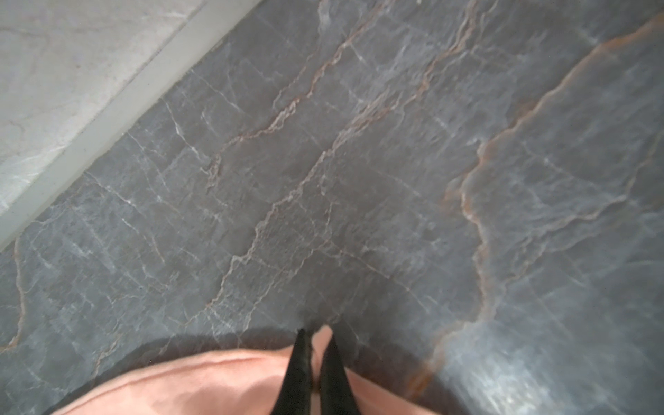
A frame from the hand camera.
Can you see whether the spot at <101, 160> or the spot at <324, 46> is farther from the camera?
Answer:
spot at <101, 160>
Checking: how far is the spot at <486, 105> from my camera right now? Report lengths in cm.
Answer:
8.0
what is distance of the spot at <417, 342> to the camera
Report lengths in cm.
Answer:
8.9
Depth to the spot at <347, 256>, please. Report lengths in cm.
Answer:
9.3
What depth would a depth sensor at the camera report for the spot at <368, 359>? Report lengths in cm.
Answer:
9.3
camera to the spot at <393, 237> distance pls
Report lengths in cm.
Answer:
8.9
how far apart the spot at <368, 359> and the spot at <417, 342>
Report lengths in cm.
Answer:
2.1
